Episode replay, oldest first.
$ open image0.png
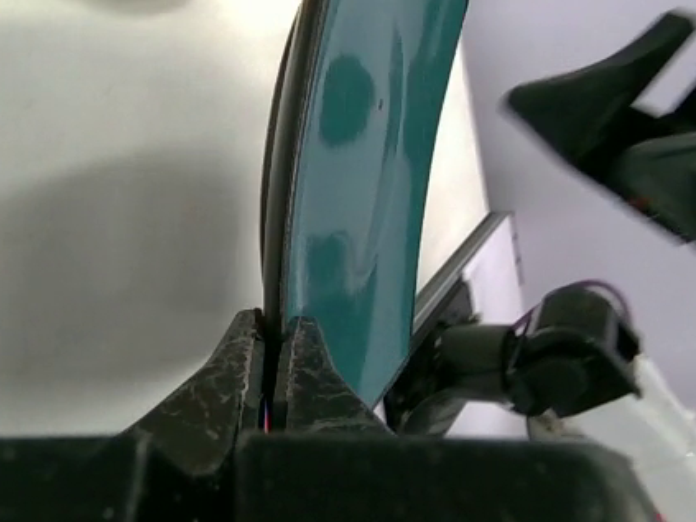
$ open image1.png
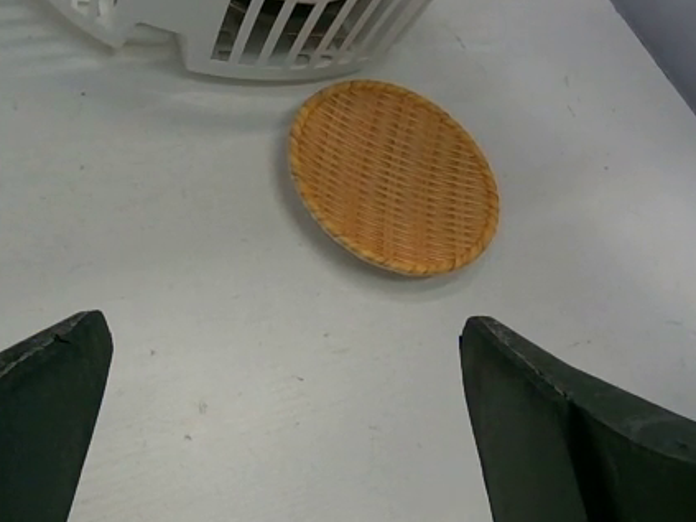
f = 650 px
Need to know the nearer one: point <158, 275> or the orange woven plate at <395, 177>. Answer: point <158, 275>
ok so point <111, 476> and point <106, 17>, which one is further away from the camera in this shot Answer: point <106, 17>
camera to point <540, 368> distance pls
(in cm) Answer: 10.8
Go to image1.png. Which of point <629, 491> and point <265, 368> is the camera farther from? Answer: point <265, 368>
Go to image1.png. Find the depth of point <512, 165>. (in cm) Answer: 59.5
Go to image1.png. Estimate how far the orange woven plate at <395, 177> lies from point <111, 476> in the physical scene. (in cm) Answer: 30.5
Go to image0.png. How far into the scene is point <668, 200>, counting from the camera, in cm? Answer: 27.8
